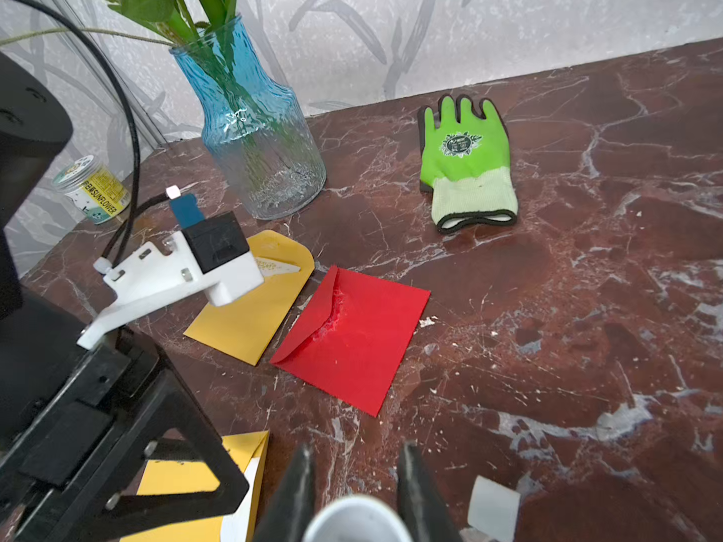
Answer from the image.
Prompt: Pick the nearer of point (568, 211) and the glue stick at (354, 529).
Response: the glue stick at (354, 529)

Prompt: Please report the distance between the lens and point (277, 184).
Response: 0.414 m

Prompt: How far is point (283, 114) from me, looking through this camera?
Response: 0.381 m

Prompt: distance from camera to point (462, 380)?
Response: 0.245 m

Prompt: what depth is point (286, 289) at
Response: 0.354 m

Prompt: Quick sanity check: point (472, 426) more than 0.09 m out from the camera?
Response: yep

